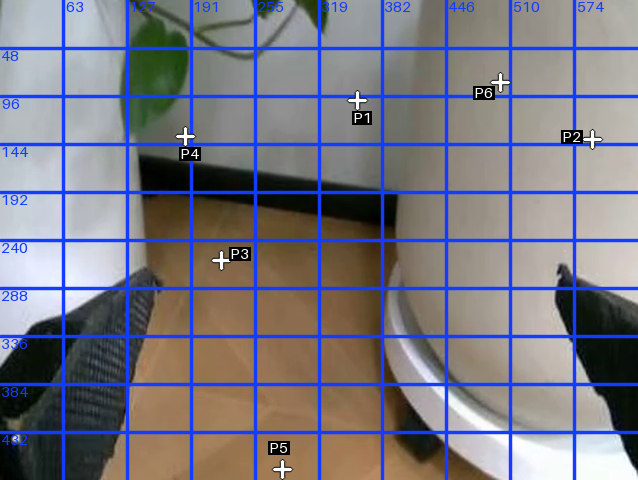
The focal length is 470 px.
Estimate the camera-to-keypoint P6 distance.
Roughly 42.3 cm

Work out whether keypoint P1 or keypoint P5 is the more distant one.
Keypoint P1

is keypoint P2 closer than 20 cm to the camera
No

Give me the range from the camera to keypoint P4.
Roughly 103.5 cm

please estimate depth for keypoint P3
Roughly 90.6 cm

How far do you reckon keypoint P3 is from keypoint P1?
Roughly 36.5 cm

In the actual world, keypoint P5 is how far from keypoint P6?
Roughly 43.2 cm

